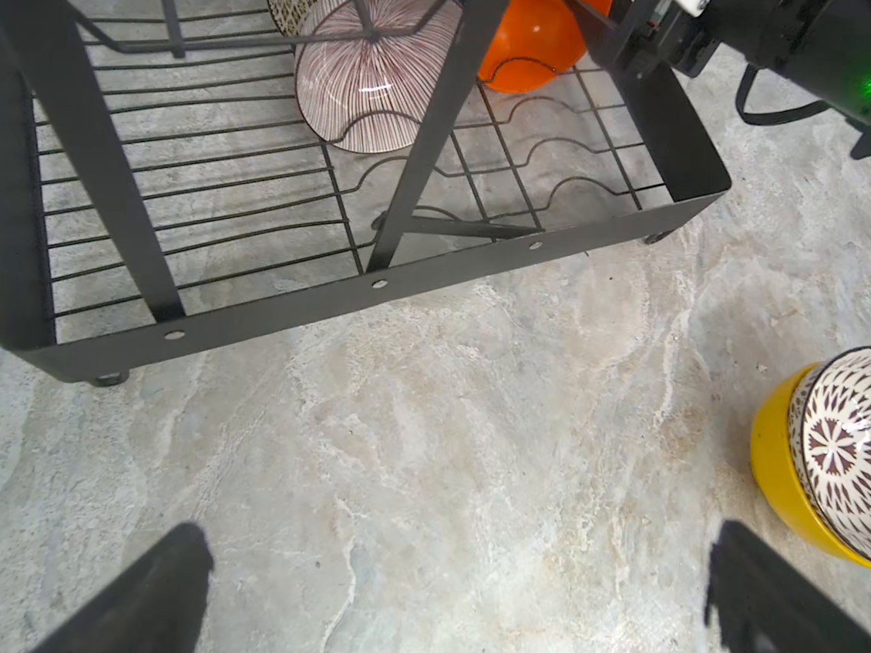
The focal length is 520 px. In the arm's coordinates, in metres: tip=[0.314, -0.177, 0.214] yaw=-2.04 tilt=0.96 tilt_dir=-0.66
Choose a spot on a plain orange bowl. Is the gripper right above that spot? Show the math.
Plain orange bowl: at (536, 46)
Spot straight below the gripper: (351, 542)
Offset right in the picture: about 0.112 m
Offset up in the picture: about 0.320 m
Picture right, in the arm's axes = (cos(yaw), sin(yaw)) = (cos(-2.04), sin(-2.04)) = (-0.452, -0.892)
Picture up, in the arm's axes = (-sin(yaw), cos(yaw)) = (0.892, -0.452)
Move = offset right * picture right + offset up * picture up = 0.112 * (-0.452, -0.892) + 0.320 * (0.892, -0.452) = (0.235, -0.245) m
Target = tip + move = (0.314, -0.177) + (0.235, -0.245) = (0.549, -0.422) m
Distance to move = sqrt(0.235^2 + (-0.245)^2) = 0.339 m
Lined up (within 0.02 m)? 0.339 >= 0.02, so no
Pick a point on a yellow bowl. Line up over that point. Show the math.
Yellow bowl: at (773, 467)
Spot straight below the gripper: (351, 542)
Offset right in the picture: about 0.244 m
Offset up in the picture: about 0.034 m
Picture right, in the arm's axes = (cos(yaw), sin(yaw)) = (cos(-2.04), sin(-2.04)) = (-0.452, -0.892)
Picture up, in the arm's axes = (-sin(yaw), cos(yaw)) = (0.892, -0.452)
Move = offset right * picture right + offset up * picture up = 0.244 * (-0.452, -0.892) + 0.034 * (0.892, -0.452) = (-0.080, -0.233) m
Target = tip + move = (0.314, -0.177) + (-0.080, -0.233) = (0.234, -0.410) m
Distance to move = sqrt((-0.080)^2 + (-0.233)^2) = 0.246 m
Lined up before moving (within 0.02 m)? 0.246 >= 0.02, so no
